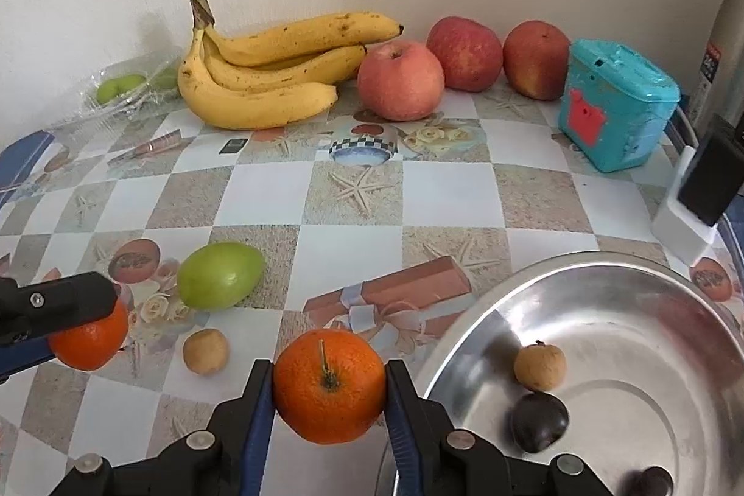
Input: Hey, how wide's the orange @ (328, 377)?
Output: 3.4 centimeters
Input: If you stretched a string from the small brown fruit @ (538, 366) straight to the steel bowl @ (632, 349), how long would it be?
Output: 7.6 centimeters
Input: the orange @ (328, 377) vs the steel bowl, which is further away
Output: The steel bowl
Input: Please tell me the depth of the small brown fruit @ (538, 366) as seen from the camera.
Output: 15.1 centimeters
